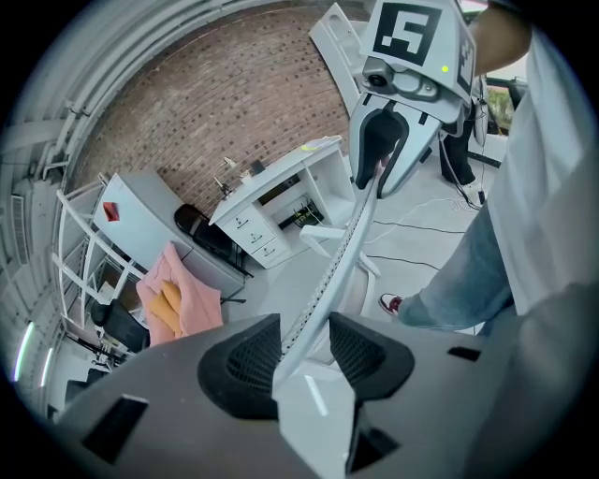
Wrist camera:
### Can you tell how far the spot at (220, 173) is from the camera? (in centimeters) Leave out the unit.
122.6

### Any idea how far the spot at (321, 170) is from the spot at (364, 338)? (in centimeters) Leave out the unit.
163.4

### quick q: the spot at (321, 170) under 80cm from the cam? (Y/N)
N

